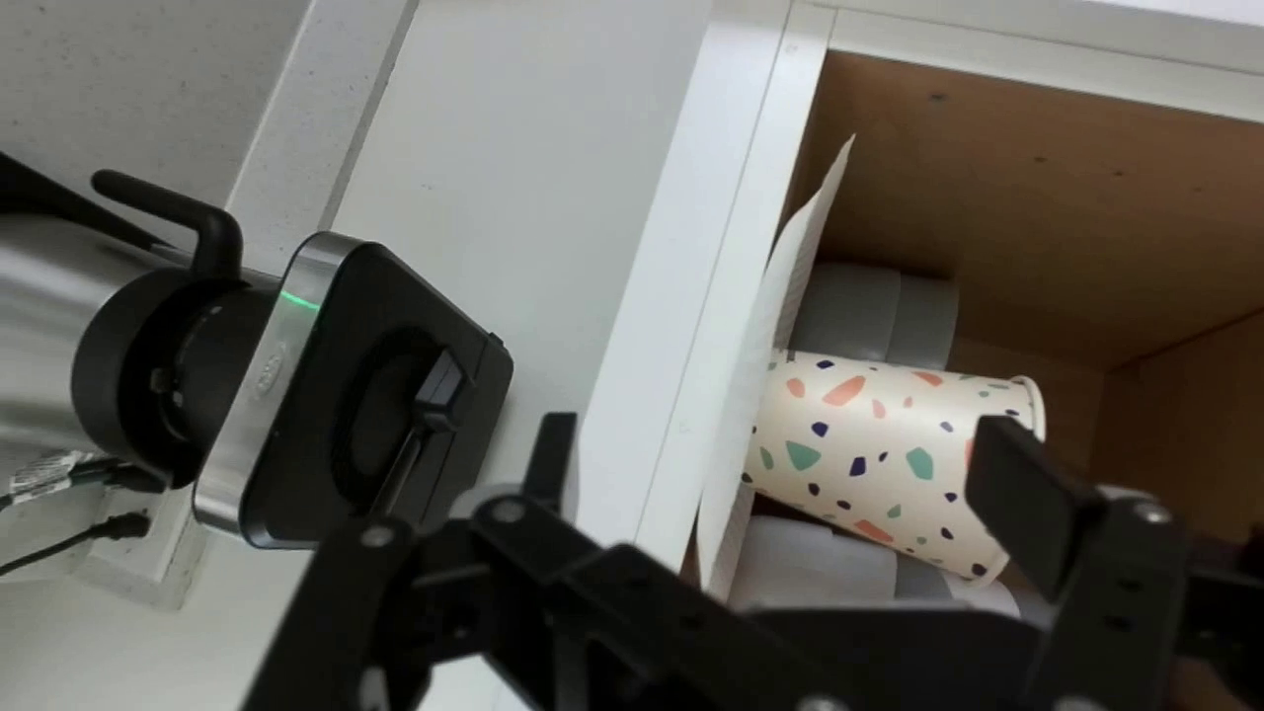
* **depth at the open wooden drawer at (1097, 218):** 34.2 cm.
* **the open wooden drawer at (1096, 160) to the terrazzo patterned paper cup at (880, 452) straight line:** 15.8 cm.
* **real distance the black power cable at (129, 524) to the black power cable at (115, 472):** 5.7 cm.
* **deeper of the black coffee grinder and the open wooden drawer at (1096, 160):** The black coffee grinder.
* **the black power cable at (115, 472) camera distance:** 61.2 cm.
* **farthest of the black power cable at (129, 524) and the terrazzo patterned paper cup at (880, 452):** The black power cable.
